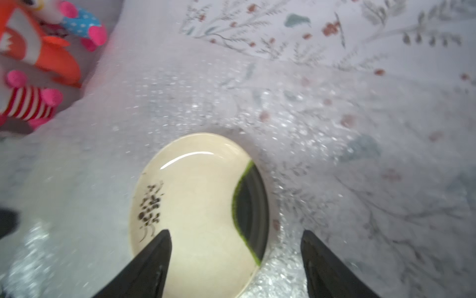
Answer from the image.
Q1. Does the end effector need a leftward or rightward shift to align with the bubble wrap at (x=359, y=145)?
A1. Hmm, right.

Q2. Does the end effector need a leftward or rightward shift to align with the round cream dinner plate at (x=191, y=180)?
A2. Hmm, left.

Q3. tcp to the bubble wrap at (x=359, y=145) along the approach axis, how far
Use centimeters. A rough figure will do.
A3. 6 cm.

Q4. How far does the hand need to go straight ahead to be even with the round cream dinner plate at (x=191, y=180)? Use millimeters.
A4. Approx. 104 mm.

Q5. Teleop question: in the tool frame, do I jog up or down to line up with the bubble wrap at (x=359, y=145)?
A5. In the gripper's frame, the vertical direction toward the bubble wrap at (x=359, y=145) is up.

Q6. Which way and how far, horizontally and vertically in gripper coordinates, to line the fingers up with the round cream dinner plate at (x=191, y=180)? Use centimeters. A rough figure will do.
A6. Go 6 cm to the left and 4 cm down.

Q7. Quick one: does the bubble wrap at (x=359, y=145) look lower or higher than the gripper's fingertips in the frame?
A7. In the frame, the bubble wrap at (x=359, y=145) appears higher than the gripper's fingertips.

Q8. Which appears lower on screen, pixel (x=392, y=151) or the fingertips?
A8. The fingertips are lower in the camera image.

